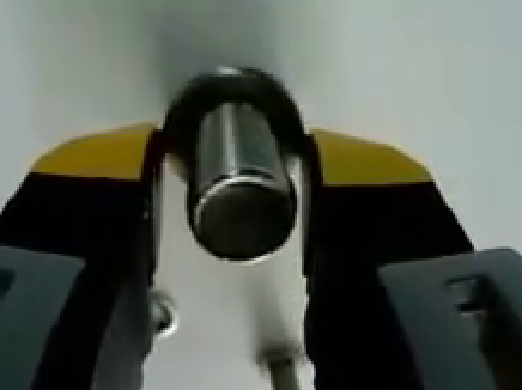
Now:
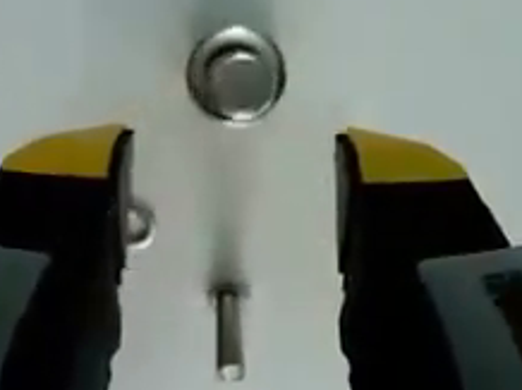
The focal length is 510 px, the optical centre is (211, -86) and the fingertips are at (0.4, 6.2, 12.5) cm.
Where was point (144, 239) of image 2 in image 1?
[169, 326]
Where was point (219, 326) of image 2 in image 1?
out of view
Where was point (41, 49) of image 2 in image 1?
out of view
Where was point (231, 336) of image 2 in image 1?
out of view
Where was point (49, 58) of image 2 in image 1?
out of view
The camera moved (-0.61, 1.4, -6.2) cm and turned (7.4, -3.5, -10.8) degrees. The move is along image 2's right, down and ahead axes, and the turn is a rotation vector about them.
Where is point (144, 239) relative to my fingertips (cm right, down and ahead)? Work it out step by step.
In image 1: (169, 326)
Lens distortion: too large to triangulate
Depth by eye ≈ 17.2 cm
Right of the camera ≈ -2.7 cm
Down from the camera ≈ 13.0 cm
Offset = (right, down, depth) − fingertips = (-2.7, 13.0, 17.2) − (0.4, 6.2, 12.5) = (-3.1, 6.8, 4.7) cm
Between the fingers? no
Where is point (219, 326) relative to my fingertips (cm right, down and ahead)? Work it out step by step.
In image 1: out of view, so can't triangulate
Depth by eye ≈ 13.9 cm
Right of the camera ≈ 0.3 cm
Down from the camera ≈ 14.8 cm
Offset = (right, down, depth) − fingertips = (0.3, 14.8, 13.9) − (0.4, 6.2, 12.5) = (-0.1, 8.6, 1.4) cm
Between the fingers? no
